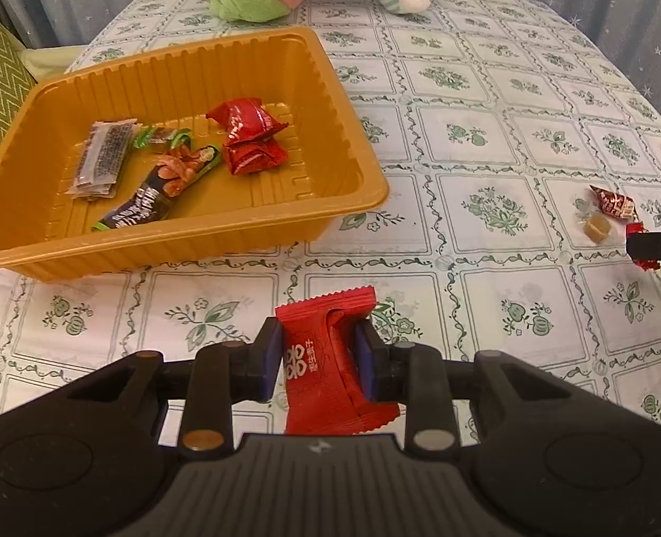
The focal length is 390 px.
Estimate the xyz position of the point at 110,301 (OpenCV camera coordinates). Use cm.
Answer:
(-14.4, 2.4, 23.0)

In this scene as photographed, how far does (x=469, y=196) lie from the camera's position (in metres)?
0.285

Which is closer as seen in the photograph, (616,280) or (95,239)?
(95,239)

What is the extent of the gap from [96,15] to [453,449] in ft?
4.158

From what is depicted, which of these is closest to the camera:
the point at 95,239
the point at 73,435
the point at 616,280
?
the point at 73,435

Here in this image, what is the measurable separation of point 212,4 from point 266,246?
0.404 m

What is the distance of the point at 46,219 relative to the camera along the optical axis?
0.840 feet

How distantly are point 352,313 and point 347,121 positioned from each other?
0.138 meters

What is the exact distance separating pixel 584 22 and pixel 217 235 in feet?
3.058

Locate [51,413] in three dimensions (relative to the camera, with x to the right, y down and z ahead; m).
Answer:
(-0.054, 0.030, 0.060)

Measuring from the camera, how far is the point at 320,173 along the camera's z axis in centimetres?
26.7

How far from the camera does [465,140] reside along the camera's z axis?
32.1cm

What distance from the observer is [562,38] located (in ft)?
1.527

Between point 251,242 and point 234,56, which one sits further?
point 234,56

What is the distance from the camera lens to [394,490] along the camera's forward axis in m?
0.053

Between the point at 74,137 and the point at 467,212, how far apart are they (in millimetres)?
354

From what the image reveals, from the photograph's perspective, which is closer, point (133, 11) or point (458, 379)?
point (458, 379)

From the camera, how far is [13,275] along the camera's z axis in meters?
0.231

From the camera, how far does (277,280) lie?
0.245 metres

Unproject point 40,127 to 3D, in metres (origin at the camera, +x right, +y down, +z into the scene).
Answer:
(-0.254, -0.117, 0.260)

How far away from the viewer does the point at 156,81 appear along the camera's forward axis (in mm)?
294

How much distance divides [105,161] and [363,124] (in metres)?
0.220

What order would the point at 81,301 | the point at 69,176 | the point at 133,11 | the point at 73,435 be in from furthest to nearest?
1. the point at 133,11
2. the point at 69,176
3. the point at 81,301
4. the point at 73,435
